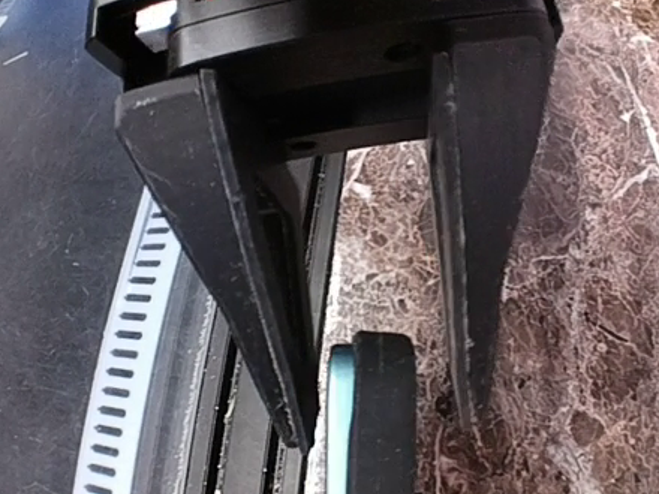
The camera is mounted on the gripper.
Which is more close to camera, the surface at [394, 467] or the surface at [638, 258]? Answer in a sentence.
The nearer one is the surface at [394, 467].
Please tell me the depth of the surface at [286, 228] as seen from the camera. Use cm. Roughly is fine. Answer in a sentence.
The depth is 13 centimeters.
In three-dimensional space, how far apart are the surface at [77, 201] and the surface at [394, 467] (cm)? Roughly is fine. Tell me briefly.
Around 31 centimeters, point to point.
